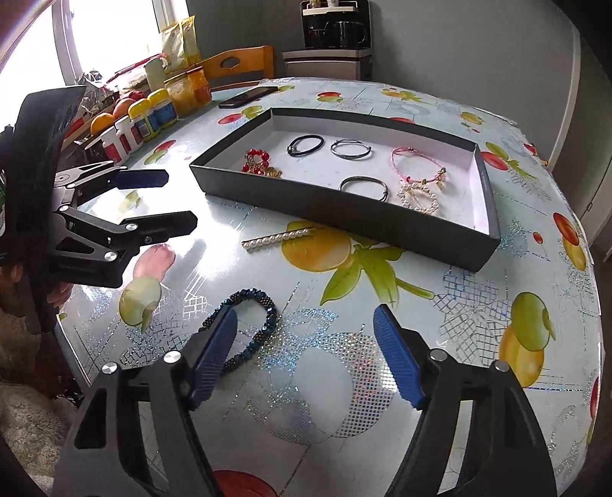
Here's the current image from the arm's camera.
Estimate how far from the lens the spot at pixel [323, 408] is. roughly 11.4 centimeters
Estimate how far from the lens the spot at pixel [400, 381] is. roughly 7.6 centimeters
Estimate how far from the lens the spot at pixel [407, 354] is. roughly 7.6 centimeters
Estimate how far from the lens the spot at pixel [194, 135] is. roughly 39.5 centimeters
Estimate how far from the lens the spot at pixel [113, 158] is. roughly 36.7 centimeters
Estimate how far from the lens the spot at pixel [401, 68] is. roughly 96.0 centimeters
